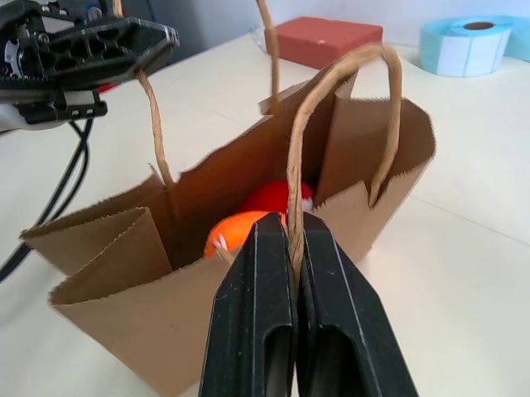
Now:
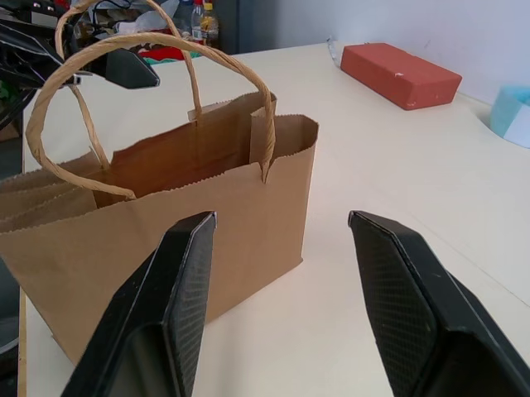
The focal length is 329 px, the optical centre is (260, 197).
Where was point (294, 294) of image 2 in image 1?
hidden
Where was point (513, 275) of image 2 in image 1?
[472, 203]
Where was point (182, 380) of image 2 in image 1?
on the gripper
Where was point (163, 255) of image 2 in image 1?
on the gripper
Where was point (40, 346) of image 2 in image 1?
out of view
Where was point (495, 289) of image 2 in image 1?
[458, 223]
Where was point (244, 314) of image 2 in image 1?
hidden
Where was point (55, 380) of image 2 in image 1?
out of view
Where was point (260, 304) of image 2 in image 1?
hidden
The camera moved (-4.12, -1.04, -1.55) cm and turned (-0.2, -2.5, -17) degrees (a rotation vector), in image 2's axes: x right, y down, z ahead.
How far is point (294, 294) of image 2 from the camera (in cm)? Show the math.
In image 1: hidden, so can't triangulate
Depth ≈ 28.7 cm
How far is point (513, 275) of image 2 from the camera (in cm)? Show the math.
In image 1: (472, 203)
Lens distortion: small
With the camera's turn undone = (472, 203) rotated by (0.2, 2.5, 17) degrees = (481, 268)
Shift in x = 481 - 513 = -32 px
Pixels from centre = 481 - 260 = 221 px
Depth = (focal length · move right - pixels from centre · move ahead) / shift = (329 · (-4.12) - 221 · (-1.55)) / (-32) = (-1355.48 - (-342.55)) / (-32) = -1012.93 / (-32) = 31.7 cm
